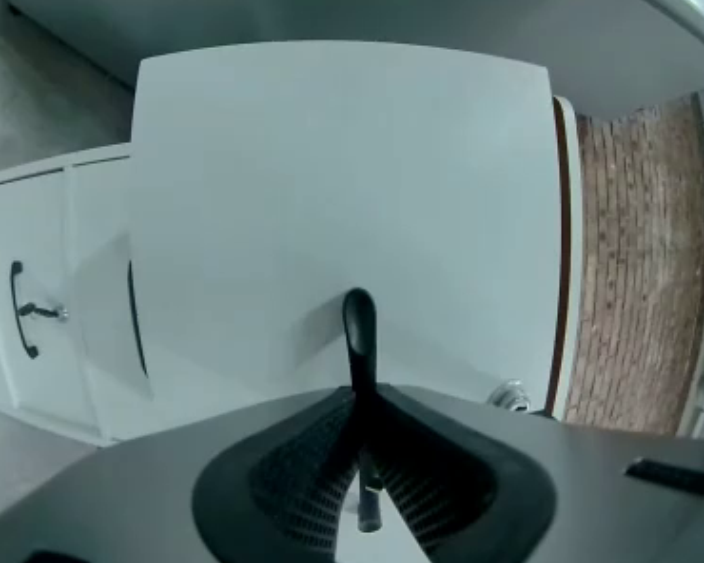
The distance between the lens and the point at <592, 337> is 87.0 cm.
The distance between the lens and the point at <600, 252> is 81.6 cm.
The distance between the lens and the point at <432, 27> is 38.5 cm.
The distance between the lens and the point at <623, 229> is 80.9 cm.
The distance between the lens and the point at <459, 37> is 40.5 cm.
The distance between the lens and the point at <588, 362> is 88.7 cm.
